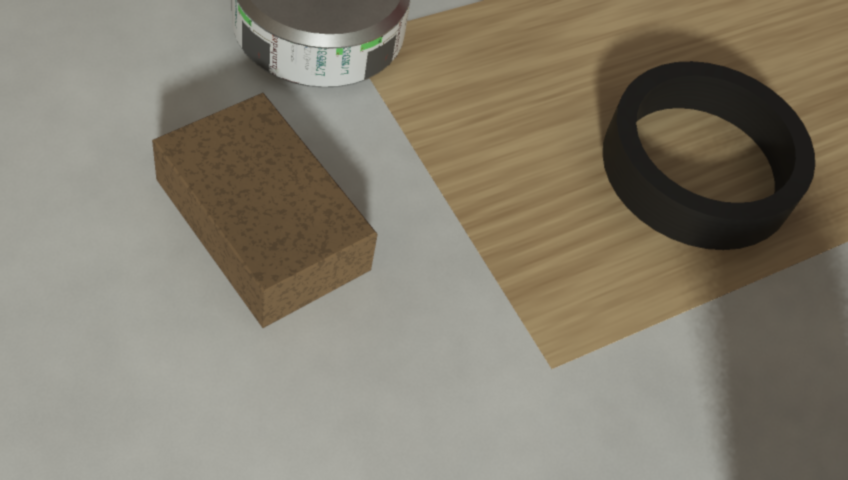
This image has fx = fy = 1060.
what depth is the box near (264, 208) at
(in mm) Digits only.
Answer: 428
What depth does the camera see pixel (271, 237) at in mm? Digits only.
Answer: 420
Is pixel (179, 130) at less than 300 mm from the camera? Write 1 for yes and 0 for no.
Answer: 0
